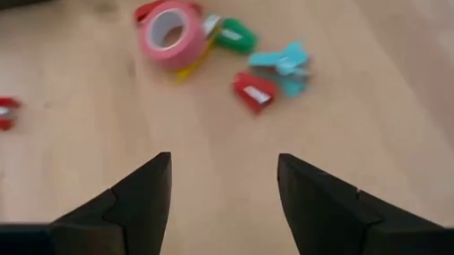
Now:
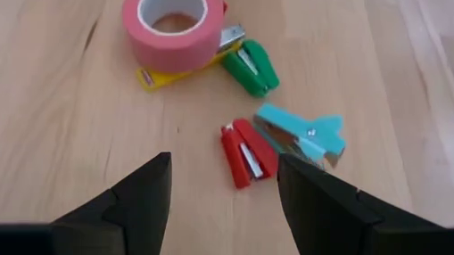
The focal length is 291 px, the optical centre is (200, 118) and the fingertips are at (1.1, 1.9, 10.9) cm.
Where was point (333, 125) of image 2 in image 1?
[296, 47]
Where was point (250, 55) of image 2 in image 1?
[231, 28]
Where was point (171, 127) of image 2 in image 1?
[202, 98]
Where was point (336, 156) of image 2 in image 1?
[304, 63]
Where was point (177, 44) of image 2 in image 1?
[179, 49]
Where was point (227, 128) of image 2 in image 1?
[235, 81]
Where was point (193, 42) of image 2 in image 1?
[187, 43]
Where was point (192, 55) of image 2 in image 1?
[191, 51]
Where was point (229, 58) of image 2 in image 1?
[219, 38]
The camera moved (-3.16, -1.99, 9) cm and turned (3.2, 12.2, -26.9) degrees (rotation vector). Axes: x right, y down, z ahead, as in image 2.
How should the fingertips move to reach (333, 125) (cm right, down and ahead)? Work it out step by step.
In image 1: (296, 47)
Lens distortion: small
Corrected for the turn = (296, 47) rotated by (-3.2, -12.2, 26.9) degrees = (249, 101)
Shift in x = 249 - 333 = -84 px
Pixels from centre = 249 - 200 = 49 px
Depth = (focal length · move right - pixels from centre · move ahead) / shift = (291 · (-3.16) - 49 · 9) / (-84) = (-919.56 - 441) / (-84) = -1360.56 / (-84) = 16.2 cm
Right of the camera = (x - centre x) · depth / focal length = (333 - 200) · 16.2 / 291 = 7.4 cm
Down from the camera = (y - centre y) · depth / focal length = (125 - 118) · 16.2 / 291 = 0.4 cm
Offset = (right, down, depth) - fingertips = (7.4, 0.4, 16.2) - (1.1, 1.9, 10.9) = (6.3, -1.5, 5.3) cm
If I closed now, would that point be between the fingertips? no
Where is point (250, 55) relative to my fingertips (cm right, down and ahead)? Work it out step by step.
In image 1: (231, 28)
Lens distortion: small
Corrected for the turn = (231, 28) rotated by (-3.2, -12.2, 26.9) degrees = (204, 55)
Shift in x = 204 - 250 = -46 px
Pixels from centre = 204 - 200 = 4 px
Depth = (focal length · move right - pixels from centre · move ahead) / shift = (291 · (-3.16) - 4 · 9) / (-46) = (-919.56 - 36) / (-46) = -955.56 / (-46) = 20.8 cm
Right of the camera = (x - centre x) · depth / focal length = (250 - 200) · 20.8 / 291 = 3.6 cm
Down from the camera = (y - centre y) · depth / focal length = (55 - 118) · 20.8 / 291 = -4.5 cm
Offset = (right, down, depth) - fingertips = (3.6, -4.5, 20.8) - (1.1, 1.9, 10.9) = (2.5, -6.4, 9.9) cm
If I closed now, would that point be between the fingertips? no
